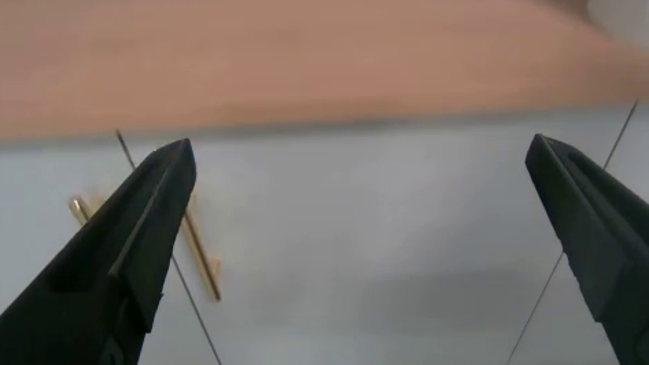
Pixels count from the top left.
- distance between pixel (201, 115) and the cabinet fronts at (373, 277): 26.4 cm.
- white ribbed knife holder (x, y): Not in this picture.
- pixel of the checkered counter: Not in view.
